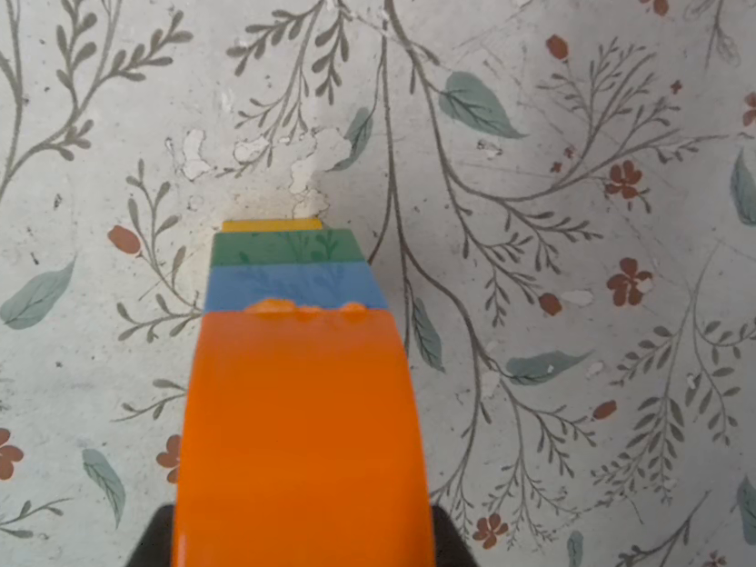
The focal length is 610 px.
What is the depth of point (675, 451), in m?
0.239
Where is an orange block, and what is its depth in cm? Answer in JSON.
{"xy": [303, 528], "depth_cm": 7.7}
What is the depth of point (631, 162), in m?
0.206
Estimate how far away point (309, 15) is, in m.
0.184
